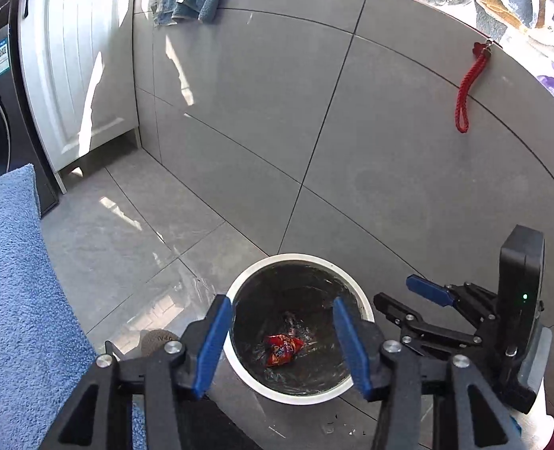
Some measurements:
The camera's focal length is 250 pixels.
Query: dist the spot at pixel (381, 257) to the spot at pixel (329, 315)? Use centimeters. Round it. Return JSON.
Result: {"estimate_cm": 15}
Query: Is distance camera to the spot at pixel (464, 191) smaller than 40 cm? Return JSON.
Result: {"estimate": true}
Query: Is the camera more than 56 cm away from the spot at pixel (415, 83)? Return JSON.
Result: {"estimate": false}
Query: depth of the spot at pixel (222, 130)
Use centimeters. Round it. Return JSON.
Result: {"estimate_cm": 54}
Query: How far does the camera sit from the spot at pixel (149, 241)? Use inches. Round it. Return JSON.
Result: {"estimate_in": 26}
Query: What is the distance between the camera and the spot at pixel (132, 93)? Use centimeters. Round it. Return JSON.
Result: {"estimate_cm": 71}
